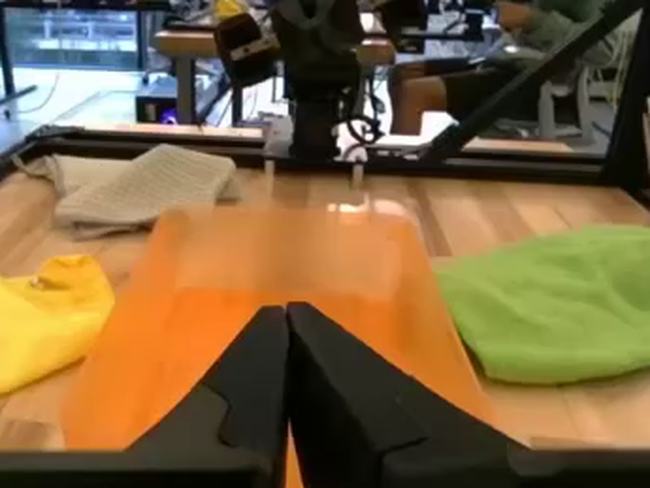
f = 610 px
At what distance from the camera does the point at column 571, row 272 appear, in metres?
0.518 m
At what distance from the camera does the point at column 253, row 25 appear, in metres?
0.566 m
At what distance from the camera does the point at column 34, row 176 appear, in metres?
0.680 m
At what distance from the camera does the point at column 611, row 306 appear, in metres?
0.483 m
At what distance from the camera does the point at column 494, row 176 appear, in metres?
0.768 m
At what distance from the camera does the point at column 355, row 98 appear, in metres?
0.737 m
